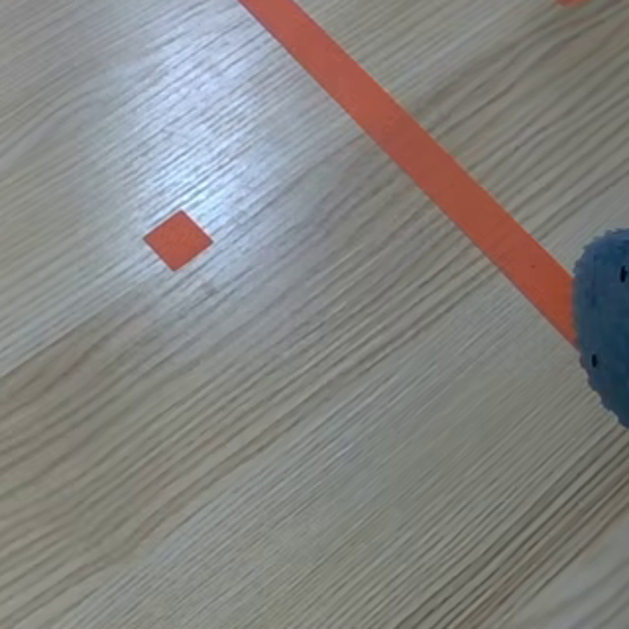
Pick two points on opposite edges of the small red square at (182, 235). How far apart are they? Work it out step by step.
Real span ~ 2.0 cm
Edge pixels: (159, 257), (196, 224)
Apparent span = sqrt((196 - 159)**2 + (257 - 224)**2) = 50 px
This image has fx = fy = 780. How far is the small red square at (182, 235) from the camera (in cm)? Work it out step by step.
Distance from the camera = focal length * real span / apparent span = 780 * 2.0 / 50 = 31.2 cm
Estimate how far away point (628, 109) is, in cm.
32.5
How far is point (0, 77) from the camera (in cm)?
34.4
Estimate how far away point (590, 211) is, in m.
0.307
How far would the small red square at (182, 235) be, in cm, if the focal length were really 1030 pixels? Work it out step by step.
Distance from the camera = focal length * real span / apparent span = 1030 * 2.0 / 50 = 41.2 cm
